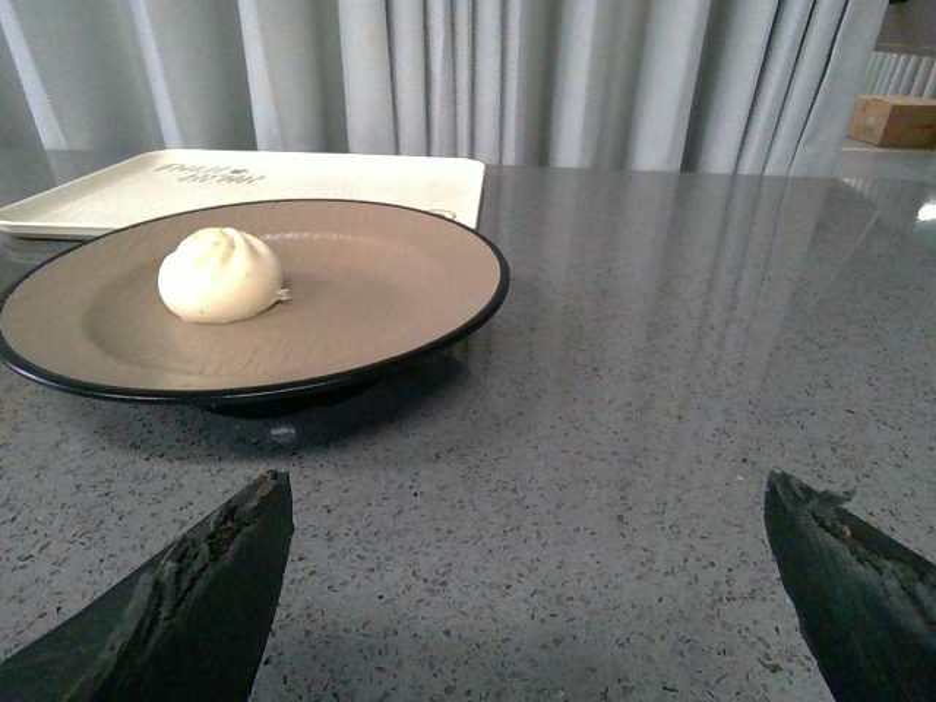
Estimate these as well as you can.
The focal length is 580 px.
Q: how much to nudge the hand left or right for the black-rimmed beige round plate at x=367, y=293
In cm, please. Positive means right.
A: -6.3
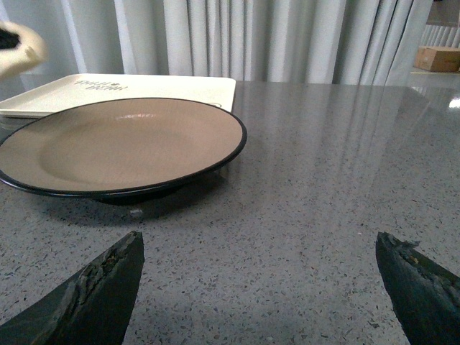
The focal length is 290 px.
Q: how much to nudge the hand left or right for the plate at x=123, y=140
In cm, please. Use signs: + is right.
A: -13.1
